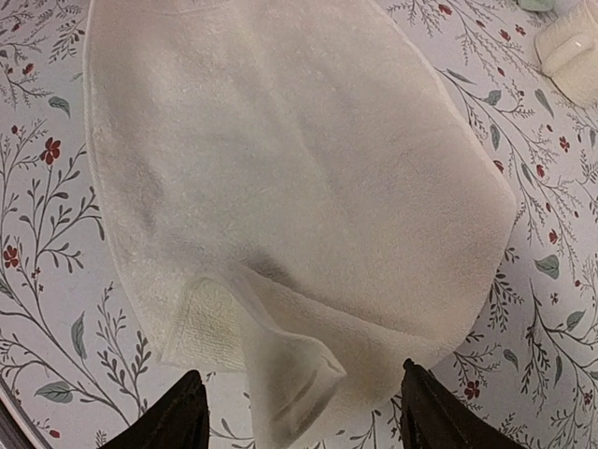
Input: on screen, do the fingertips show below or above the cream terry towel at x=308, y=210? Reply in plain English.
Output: The fingertips appear below the cream terry towel at x=308, y=210 in the photo.
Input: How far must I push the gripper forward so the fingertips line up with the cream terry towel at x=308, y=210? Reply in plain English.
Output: Measured along the approach axis, the fingertips are short of the cream terry towel at x=308, y=210 by 4.1 in.
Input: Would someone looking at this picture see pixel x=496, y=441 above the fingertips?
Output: No.
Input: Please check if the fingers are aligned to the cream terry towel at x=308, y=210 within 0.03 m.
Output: Yes.
